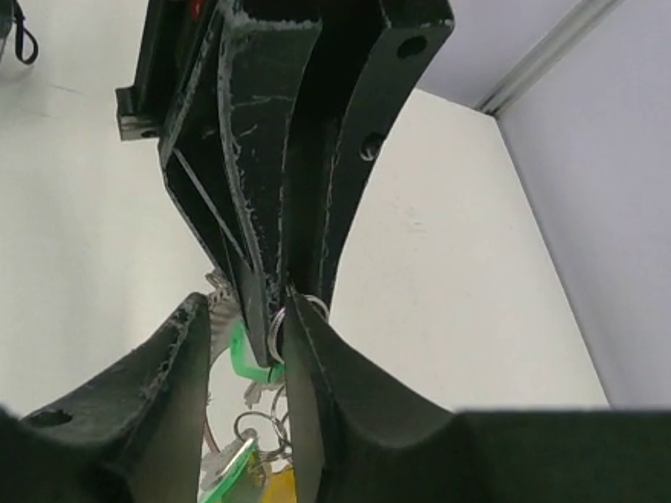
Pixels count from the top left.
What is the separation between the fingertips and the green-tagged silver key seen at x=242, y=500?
3.4 inches
